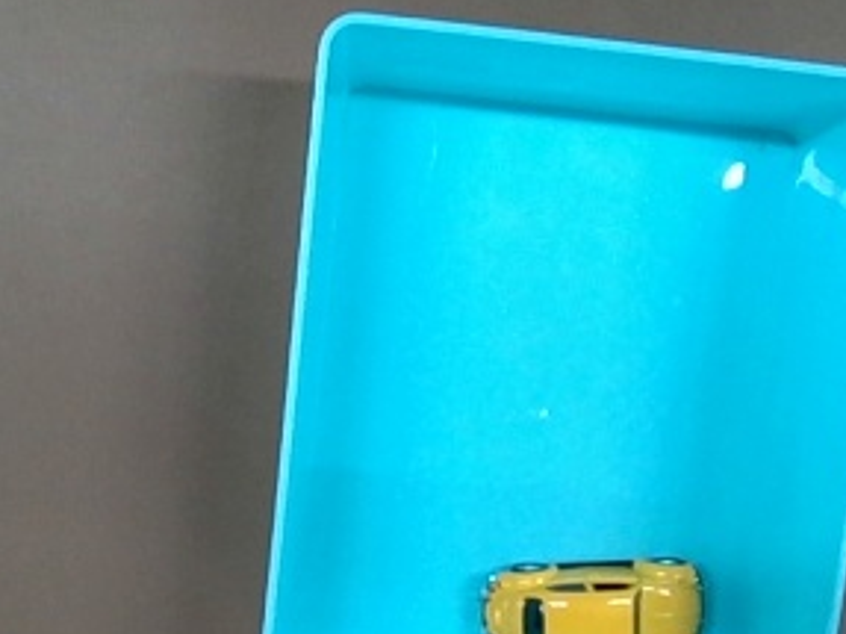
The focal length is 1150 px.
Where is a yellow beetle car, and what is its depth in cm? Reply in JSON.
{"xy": [614, 608], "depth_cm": 54.4}
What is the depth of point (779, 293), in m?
0.532
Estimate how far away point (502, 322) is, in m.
0.557
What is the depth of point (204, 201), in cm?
55.0
